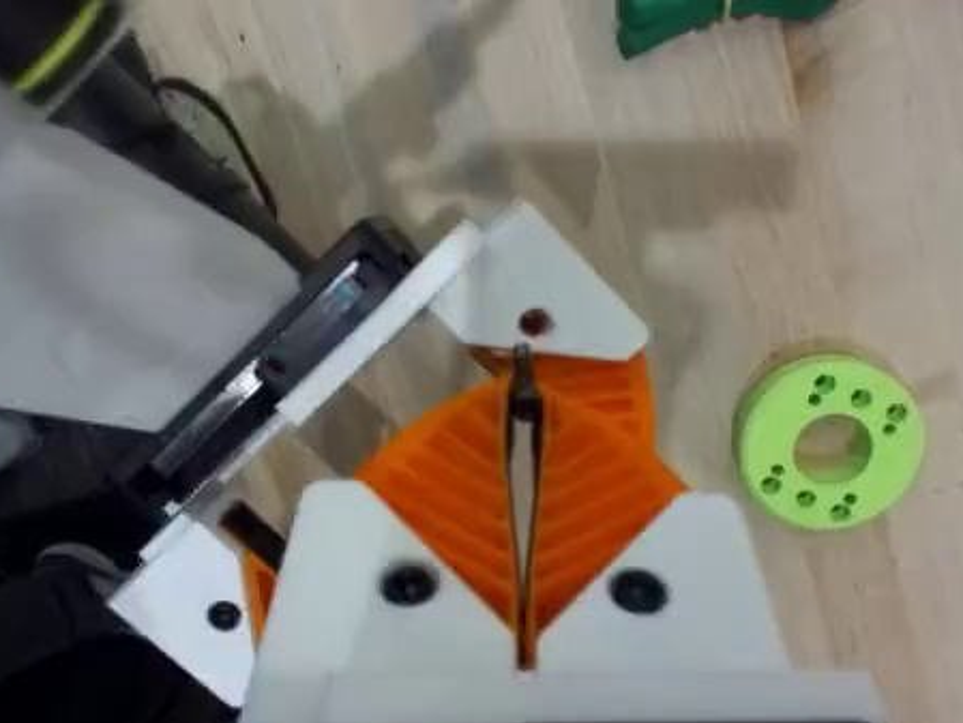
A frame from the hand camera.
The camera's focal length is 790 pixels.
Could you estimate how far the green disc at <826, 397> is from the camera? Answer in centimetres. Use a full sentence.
The depth of the green disc at <826, 397> is 36.4 cm.
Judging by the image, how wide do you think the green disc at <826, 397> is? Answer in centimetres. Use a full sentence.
The green disc at <826, 397> has a width of 8.6 cm.
